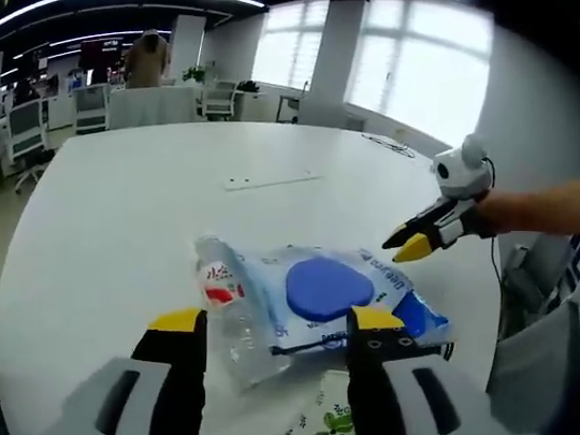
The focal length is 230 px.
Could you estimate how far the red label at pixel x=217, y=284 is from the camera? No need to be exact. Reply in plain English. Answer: Seen from the camera, the red label at pixel x=217, y=284 lies at a depth of 7 in.
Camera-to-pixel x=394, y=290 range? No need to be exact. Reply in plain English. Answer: From the viewpoint of this photo, pixel x=394, y=290 is 9 in away.
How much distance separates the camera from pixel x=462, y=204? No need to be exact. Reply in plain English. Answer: The camera is separated from pixel x=462, y=204 by 9 in.
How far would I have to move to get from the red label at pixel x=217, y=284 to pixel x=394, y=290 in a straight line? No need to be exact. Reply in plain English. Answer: Taking depth into account, the red label at pixel x=217, y=284 and pixel x=394, y=290 are 8 in apart.
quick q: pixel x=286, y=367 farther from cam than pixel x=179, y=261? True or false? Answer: False.
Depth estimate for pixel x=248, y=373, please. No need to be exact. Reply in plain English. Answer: Seen from the camera, pixel x=248, y=373 lies at a depth of 6 in.
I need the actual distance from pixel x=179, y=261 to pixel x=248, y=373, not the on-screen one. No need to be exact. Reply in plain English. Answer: distance from pixel x=179, y=261 to pixel x=248, y=373 is roughly 6 in
